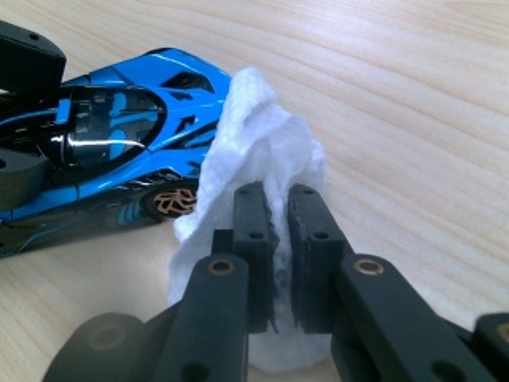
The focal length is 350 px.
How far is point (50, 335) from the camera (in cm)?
11.4
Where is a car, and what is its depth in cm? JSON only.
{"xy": [118, 131], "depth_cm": 12.1}
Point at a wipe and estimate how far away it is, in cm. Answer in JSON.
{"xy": [264, 150], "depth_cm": 8.1}
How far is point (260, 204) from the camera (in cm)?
7.6
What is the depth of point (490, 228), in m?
0.106
